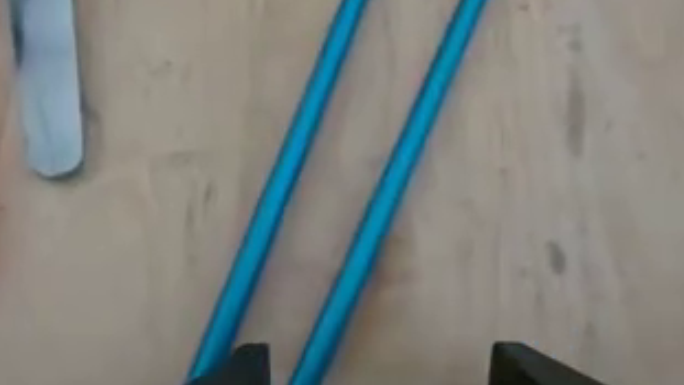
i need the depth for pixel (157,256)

5.1 in

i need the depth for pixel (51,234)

5.1 in

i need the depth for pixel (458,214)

5.2 in

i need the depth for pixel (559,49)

5.5 in

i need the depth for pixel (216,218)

5.2 in

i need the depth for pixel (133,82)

5.5 in

